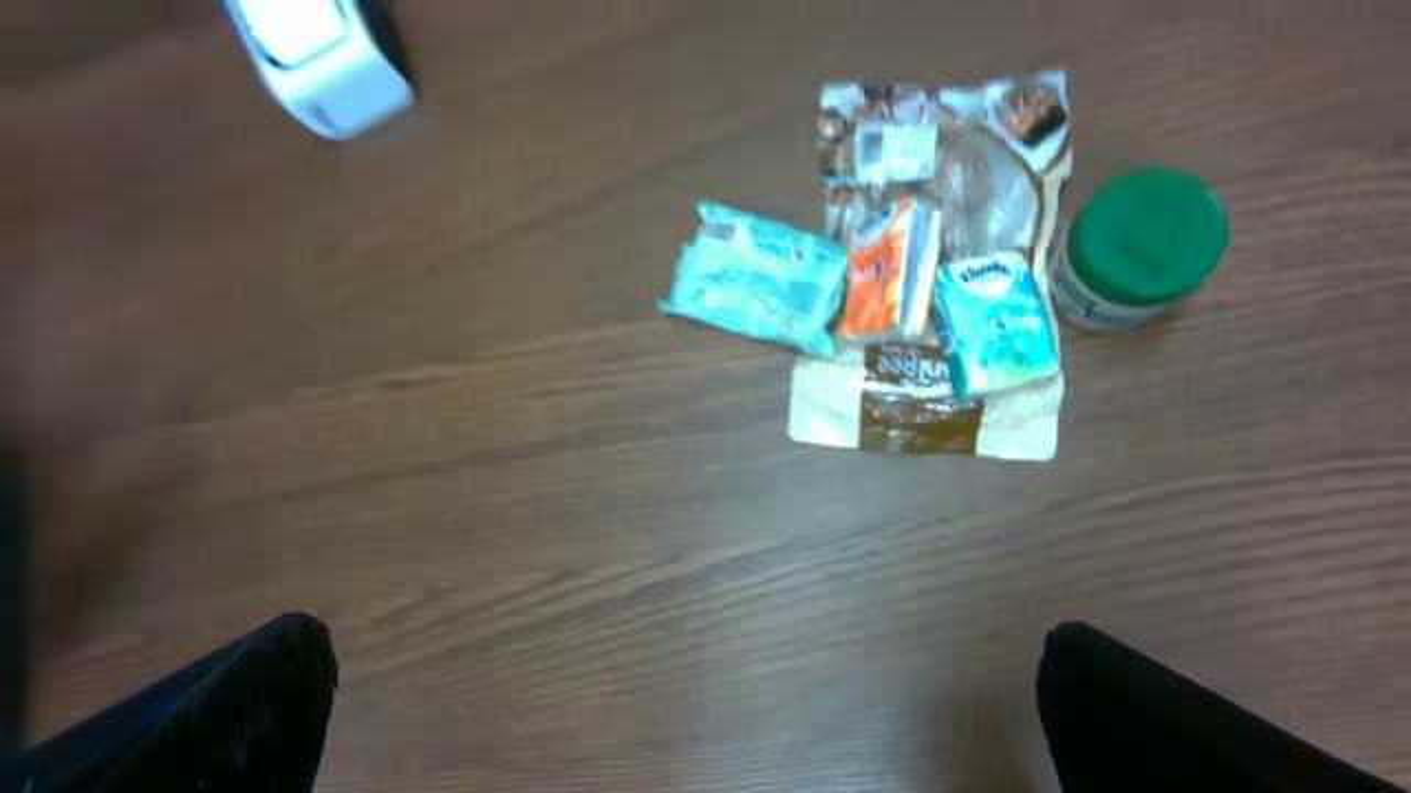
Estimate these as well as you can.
Let's figure out how wide the orange packet is. (in m)
=> Approximately 0.047 m.
